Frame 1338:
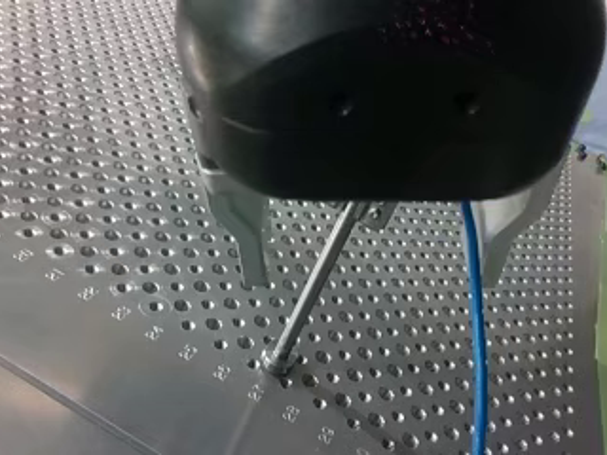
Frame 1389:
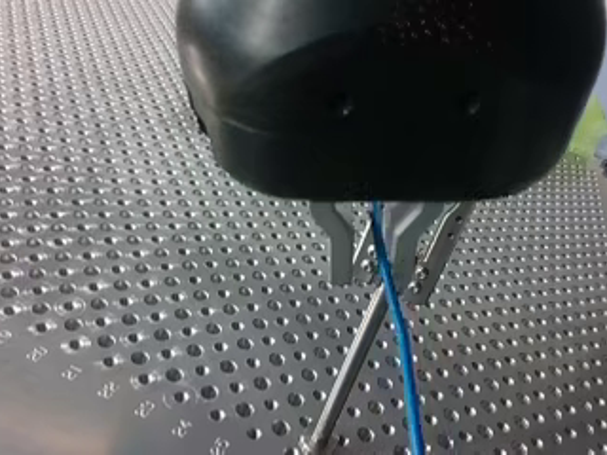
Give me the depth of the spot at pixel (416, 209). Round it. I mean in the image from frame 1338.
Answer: Roughly 19 inches.
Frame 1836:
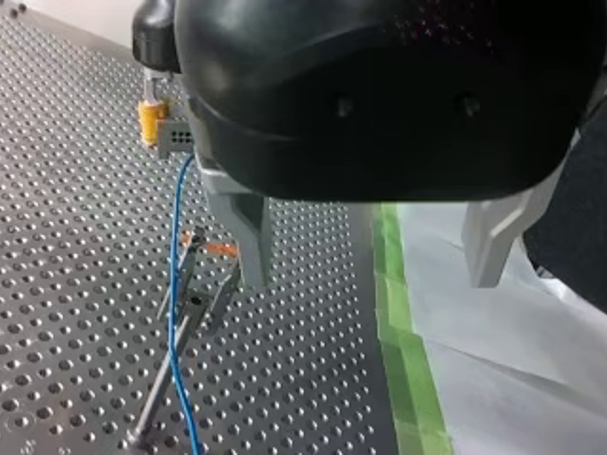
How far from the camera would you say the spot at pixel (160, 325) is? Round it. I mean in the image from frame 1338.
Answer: Maybe 12 inches.
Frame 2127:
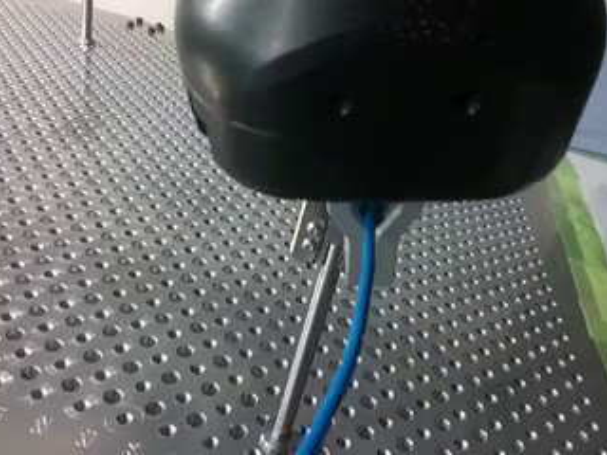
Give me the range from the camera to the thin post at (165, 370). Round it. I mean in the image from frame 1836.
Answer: It's roughly 13 inches from the lens.
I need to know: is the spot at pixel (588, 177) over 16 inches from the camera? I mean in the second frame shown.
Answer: yes
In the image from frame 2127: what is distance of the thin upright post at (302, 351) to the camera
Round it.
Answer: Roughly 9 inches from the viewpoint.
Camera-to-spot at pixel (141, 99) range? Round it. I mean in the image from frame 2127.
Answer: Its depth is about 23 inches.
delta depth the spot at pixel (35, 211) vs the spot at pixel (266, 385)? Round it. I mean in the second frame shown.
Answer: Roughly 3 inches farther from the camera.
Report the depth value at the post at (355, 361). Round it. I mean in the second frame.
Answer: Maybe 9 inches.
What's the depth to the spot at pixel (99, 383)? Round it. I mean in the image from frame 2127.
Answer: That's 11 inches.
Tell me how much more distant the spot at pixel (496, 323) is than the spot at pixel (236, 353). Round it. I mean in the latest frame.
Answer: The spot at pixel (496, 323) is farther by 3 inches.
